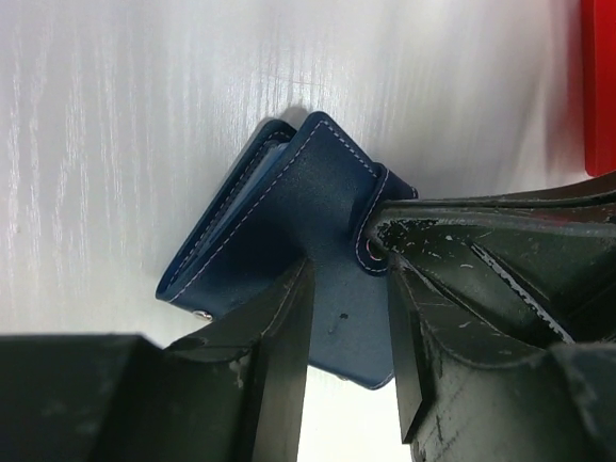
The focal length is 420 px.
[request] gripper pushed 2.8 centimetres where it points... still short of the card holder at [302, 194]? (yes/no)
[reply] No
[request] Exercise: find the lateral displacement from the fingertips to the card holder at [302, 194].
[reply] 16 millimetres left
